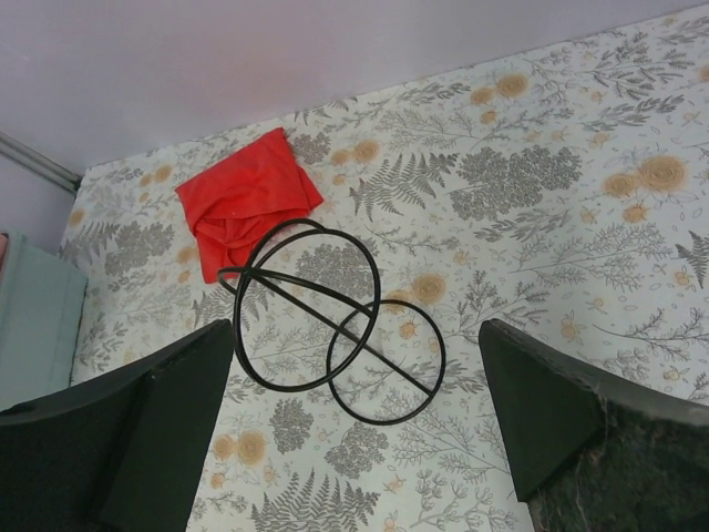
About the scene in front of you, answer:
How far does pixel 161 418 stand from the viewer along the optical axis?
97 mm

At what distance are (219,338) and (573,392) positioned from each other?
0.100m

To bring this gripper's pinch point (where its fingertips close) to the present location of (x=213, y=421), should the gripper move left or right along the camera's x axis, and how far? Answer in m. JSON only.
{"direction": "left", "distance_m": 0.043}

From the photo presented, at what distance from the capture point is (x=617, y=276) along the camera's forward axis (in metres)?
0.444

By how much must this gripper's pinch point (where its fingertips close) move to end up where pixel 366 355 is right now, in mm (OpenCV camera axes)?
(10, 81, 367)

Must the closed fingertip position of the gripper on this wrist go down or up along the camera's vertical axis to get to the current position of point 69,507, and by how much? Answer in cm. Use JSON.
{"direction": "down", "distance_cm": 1.9}

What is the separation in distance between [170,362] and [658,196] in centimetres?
52.0

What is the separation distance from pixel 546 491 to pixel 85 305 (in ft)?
2.702

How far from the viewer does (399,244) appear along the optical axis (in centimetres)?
55.5

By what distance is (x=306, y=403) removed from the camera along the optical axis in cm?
52.2

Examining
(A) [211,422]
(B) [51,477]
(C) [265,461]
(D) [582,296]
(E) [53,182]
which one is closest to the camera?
(B) [51,477]

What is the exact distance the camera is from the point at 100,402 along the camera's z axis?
7.9 cm

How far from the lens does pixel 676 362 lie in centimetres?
39.8

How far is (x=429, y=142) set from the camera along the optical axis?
598 millimetres

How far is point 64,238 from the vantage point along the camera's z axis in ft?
2.759

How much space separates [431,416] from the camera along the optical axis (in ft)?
1.516

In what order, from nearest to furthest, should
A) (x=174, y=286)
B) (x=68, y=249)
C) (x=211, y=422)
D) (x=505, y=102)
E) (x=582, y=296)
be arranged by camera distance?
(x=211, y=422) < (x=582, y=296) < (x=505, y=102) < (x=174, y=286) < (x=68, y=249)

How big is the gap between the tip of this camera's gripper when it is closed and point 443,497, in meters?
0.358

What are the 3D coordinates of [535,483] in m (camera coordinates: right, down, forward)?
(0.043, 0.052, 0.104)

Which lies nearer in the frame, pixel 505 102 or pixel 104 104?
pixel 505 102

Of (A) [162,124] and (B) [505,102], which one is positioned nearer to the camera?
(B) [505,102]

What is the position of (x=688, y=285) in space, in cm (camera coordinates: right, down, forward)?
(32.1, 1.4, 41.7)

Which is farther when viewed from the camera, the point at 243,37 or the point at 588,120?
the point at 243,37

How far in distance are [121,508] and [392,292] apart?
461mm

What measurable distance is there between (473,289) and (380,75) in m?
0.362

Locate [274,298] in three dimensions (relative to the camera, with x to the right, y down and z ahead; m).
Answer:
(-0.116, 0.038, 0.597)
